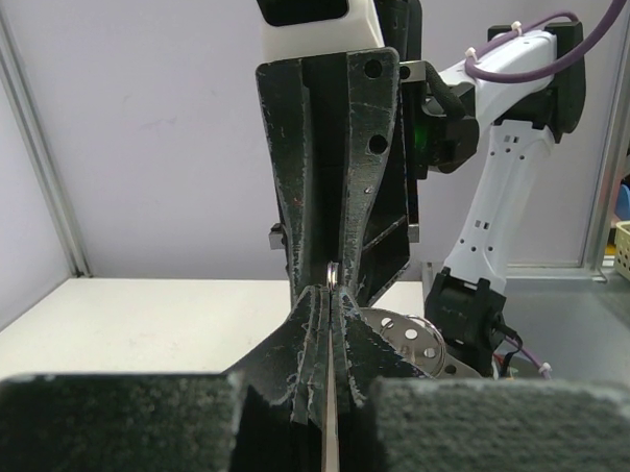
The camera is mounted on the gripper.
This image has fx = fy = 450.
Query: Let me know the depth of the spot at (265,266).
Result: 898 mm
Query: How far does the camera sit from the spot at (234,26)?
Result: 721 mm
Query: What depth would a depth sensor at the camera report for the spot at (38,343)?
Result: 712 mm
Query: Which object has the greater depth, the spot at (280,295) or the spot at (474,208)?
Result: the spot at (280,295)
